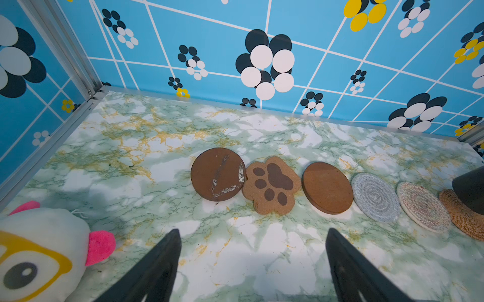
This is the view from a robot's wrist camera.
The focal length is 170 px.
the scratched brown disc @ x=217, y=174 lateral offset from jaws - 0.066 m to the left
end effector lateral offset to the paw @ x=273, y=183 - 0.049 m to the right
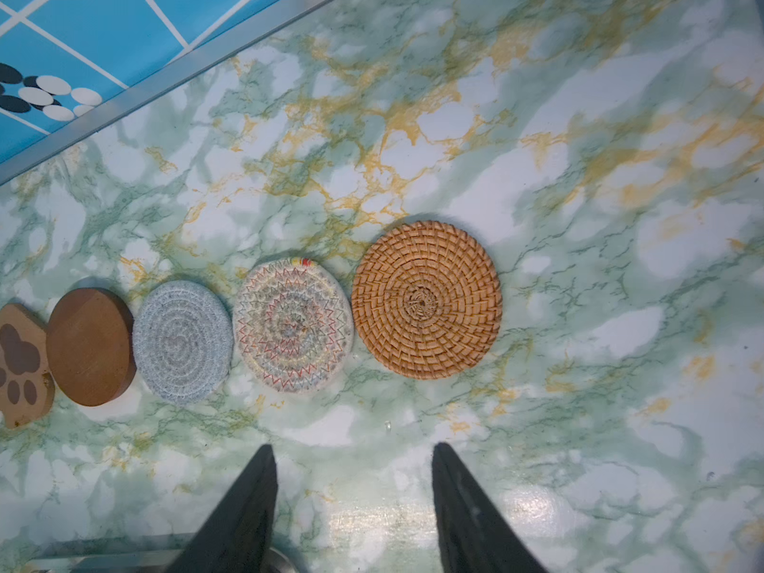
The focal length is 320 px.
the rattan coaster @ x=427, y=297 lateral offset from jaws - 0.057 m to the right
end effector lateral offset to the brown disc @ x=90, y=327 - 0.243 m to the left
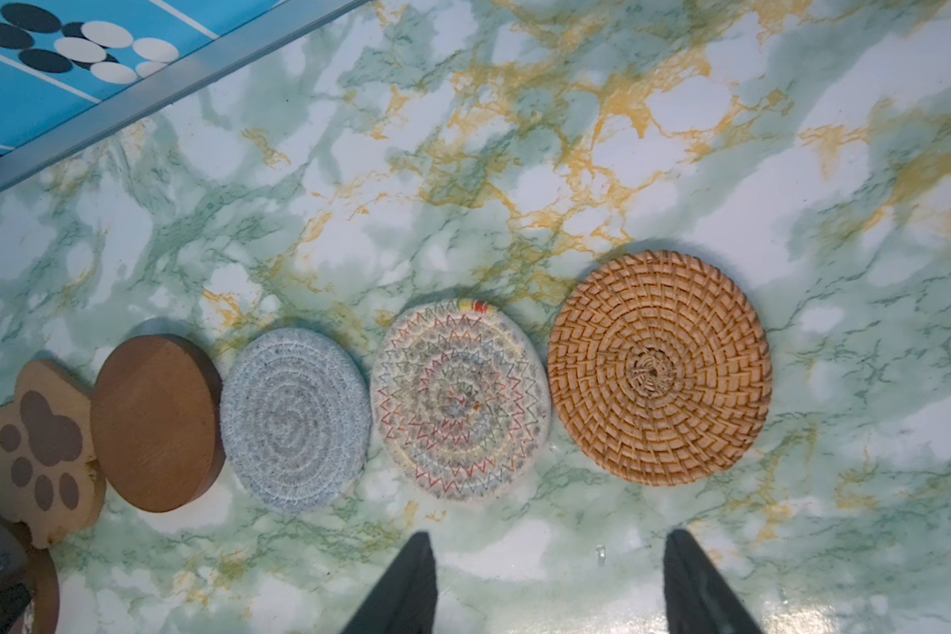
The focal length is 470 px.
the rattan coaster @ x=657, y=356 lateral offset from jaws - 0.057 m to the right
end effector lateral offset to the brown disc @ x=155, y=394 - 0.243 m to the left
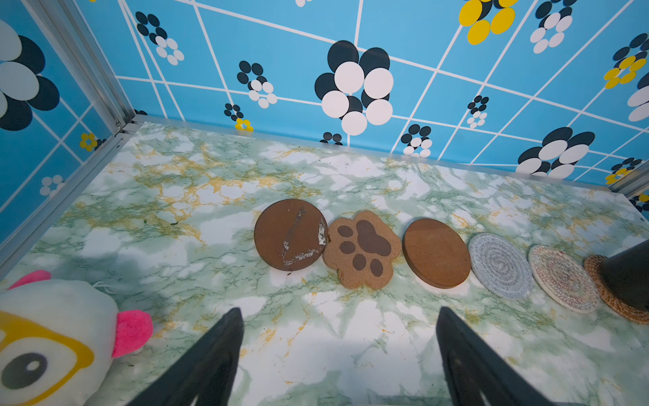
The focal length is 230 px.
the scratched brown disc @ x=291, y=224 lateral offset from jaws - 0.068 m to the left
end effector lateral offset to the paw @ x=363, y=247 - 0.046 m to the right
